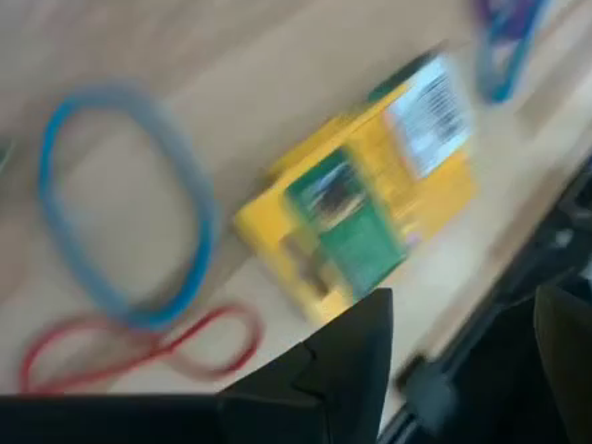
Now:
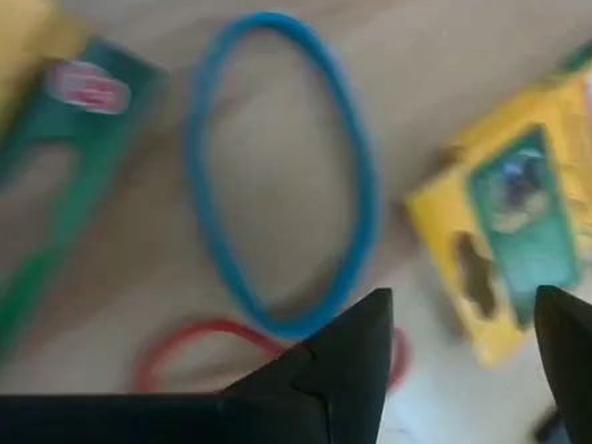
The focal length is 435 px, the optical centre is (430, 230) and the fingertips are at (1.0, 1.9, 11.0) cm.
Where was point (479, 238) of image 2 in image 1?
[302, 237]
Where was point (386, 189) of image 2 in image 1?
[221, 208]
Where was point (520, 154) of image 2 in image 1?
[332, 170]
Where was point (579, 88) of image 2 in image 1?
[380, 114]
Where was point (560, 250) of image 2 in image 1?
[381, 238]
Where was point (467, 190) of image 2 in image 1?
[286, 203]
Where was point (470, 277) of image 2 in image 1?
[304, 267]
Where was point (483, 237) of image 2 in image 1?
[306, 236]
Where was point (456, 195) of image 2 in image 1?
[277, 208]
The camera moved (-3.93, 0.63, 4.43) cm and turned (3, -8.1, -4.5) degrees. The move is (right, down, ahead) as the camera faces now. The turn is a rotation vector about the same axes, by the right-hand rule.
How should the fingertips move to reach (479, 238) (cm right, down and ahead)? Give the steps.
In image 1: (302, 237)
Lens distortion: small
With the camera's turn undone = (302, 237) rotated by (-3, 8.1, 4.5) degrees = (365, 252)
Disparity in x = 365 − 479 = -114 px
Pixels from centre = 365 − 430 = -65 px
Depth = (focal length × move right − pixels from centre × move ahead) ÷ disparity = (435 × (-3.93) − (-65) × 4.43) ÷ (-114) = (-1709.55 − (-287.95)) ÷ (-114) = -1421.6 ÷ (-114) = 12.5 cm
Right of the camera = (x − centre x) × depth ÷ focal length = (479 − 430) × 12.5 ÷ 435 = 1.4 cm
Down from the camera = (y − centre y) × depth ÷ focal length = (238 − 230) × 12.5 ÷ 435 = 0.2 cm
Offset = (right, down, depth) − fingertips = (1.4, 0.2, 12.5) − (1.0, 1.9, 11.0) = (0.4, -1.7, 1.5) cm
Is that point where the fingertips would close? no
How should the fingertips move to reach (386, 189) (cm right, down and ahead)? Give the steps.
In image 1: (221, 208)
Lens distortion: small
With the camera's turn undone = (221, 208) rotated by (-3, 8.1, 4.5) degrees = (294, 218)
Disparity in x = 294 − 386 = -92 px
Pixels from centre = 294 − 430 = -136 px
Depth = (focal length × move right − pixels from centre × move ahead) ÷ disparity = (435 × (-3.93) − (-136) × 4.43) ÷ (-92) = (-1709.55 − (-602.48)) ÷ (-92) = -1107.07 ÷ (-92) = 12.0 cm
Right of the camera = (x − centre x) × depth ÷ focal length = (386 − 430) × 12.0 ÷ 435 = -1.2 cm
Down from the camera = (y − centre y) × depth ÷ focal length = (189 − 230) × 12.0 ÷ 435 = -1.1 cm
Offset = (right, down, depth) − fingertips = (-1.2, -1.1, 12.0) − (1.0, 1.9, 11.0) = (-2.2, -3.0, 1.0) cm
Is that point where the fingertips would close? no
